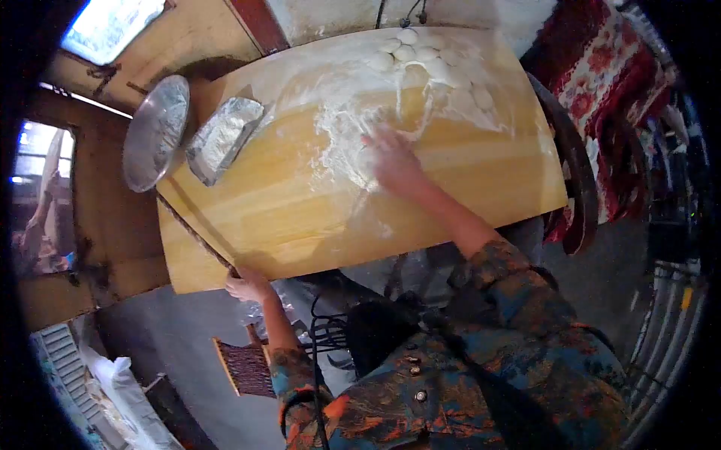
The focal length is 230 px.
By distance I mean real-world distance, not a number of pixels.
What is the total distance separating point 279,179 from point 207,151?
0.715 ft

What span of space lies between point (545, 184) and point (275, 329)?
0.734 m

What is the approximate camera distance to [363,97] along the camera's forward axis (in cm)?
47.4

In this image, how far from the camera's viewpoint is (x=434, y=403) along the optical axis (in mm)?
175

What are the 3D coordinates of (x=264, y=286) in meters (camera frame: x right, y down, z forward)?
(-0.209, 0.133, 0.451)

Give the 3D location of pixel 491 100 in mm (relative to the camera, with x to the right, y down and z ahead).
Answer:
(332, -320, 467)

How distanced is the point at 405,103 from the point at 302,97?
0.783 ft

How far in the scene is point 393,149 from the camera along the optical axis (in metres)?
0.424

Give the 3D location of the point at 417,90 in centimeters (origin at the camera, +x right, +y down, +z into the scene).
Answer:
(13.1, -32.0, 47.3)

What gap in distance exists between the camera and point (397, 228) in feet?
1.537

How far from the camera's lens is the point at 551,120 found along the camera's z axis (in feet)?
1.513

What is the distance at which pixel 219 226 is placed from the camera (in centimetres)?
49.2

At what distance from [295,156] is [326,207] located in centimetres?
13.5

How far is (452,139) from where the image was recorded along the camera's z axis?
477 mm

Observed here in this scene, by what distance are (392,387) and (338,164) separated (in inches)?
16.50

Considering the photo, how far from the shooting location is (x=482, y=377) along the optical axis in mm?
174

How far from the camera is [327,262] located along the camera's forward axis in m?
0.472
